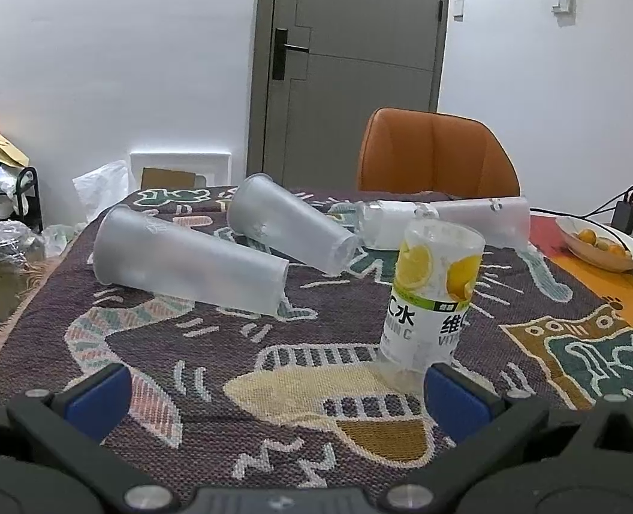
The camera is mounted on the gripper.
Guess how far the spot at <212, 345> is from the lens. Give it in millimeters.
That's 363 millimetres.
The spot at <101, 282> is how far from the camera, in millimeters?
Roughly 407 millimetres.
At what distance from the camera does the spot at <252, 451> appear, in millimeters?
Somewhere near 263 millimetres.
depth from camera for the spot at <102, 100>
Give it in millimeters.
The spot at <102, 100> sits about 1663 millimetres away.
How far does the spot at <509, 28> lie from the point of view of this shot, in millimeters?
It's about 1377 millimetres away.
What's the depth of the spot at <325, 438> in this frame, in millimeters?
It's 285 millimetres away.
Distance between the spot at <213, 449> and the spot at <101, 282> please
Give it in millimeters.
They're about 231 millimetres apart.
